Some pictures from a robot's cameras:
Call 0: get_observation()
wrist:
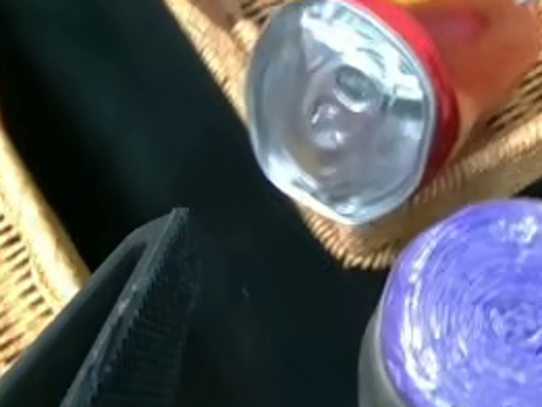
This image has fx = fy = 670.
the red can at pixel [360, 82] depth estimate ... 0.160m
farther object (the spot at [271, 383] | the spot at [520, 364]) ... the spot at [271, 383]
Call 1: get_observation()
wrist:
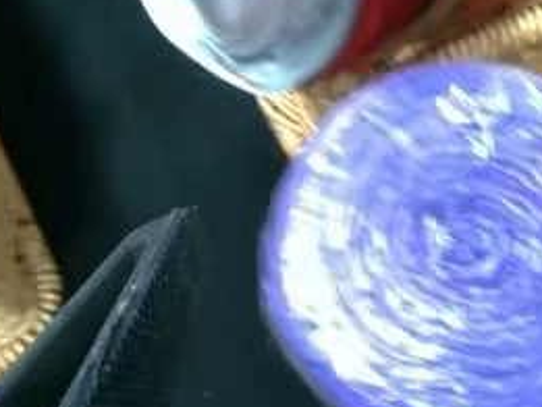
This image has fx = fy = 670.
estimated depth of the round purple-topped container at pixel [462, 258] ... 0.098m
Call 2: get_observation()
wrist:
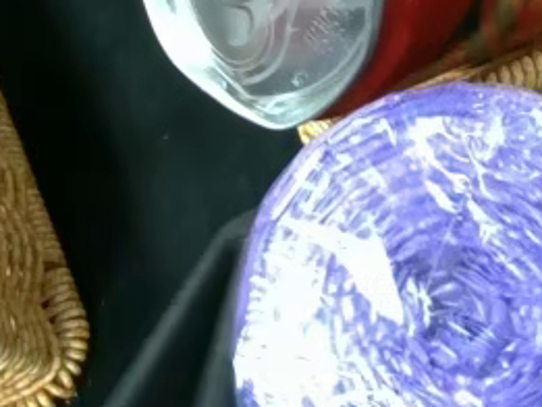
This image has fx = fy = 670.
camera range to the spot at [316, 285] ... 0.079m
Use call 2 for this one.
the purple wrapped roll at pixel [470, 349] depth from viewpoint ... 0.072m
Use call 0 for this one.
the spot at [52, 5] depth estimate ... 0.323m
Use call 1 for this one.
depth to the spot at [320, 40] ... 0.119m
